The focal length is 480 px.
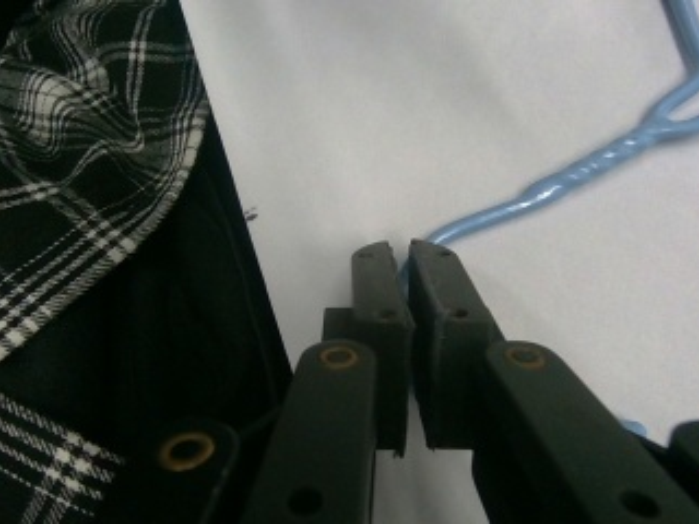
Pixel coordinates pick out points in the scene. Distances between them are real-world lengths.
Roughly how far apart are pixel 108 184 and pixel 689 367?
175mm

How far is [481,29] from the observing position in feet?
0.358

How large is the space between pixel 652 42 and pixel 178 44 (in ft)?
0.582

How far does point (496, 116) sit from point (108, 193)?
0.131 m

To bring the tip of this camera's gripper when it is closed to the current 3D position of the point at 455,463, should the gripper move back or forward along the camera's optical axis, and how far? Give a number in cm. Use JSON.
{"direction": "back", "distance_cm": 2.5}

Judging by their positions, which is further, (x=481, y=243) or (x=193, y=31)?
(x=193, y=31)

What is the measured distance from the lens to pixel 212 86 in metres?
0.118

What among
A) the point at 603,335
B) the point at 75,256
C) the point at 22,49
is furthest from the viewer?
the point at 22,49

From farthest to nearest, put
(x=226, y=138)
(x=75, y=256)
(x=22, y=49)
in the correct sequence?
(x=22, y=49), (x=75, y=256), (x=226, y=138)

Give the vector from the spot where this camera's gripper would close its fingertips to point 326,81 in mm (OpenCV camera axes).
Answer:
(-16, -49, 0)

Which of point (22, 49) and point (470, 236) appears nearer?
point (470, 236)

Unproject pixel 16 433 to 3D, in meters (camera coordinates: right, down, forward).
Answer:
(-0.091, 0.047, 0.130)

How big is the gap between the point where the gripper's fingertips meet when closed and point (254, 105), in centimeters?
5.5

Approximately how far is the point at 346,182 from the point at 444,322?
0.144 ft

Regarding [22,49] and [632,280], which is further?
[22,49]

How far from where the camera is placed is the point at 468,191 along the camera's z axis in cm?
9.9

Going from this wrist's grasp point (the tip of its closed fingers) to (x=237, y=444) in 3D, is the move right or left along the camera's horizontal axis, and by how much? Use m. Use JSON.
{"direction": "left", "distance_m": 0.023}

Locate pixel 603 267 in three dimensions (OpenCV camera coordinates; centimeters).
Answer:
(5.0, 0.1, 9.2)

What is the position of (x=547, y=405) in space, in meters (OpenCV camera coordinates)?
(0.024, 0.018, 0.058)

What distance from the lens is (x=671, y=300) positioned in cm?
9.0

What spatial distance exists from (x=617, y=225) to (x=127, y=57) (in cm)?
20.4

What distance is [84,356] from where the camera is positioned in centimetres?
13.8

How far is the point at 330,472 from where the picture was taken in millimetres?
48

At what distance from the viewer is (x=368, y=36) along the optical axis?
0.114 m

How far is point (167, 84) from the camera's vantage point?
0.655ft

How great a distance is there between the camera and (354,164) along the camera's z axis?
0.104 m

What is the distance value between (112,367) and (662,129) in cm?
15.4
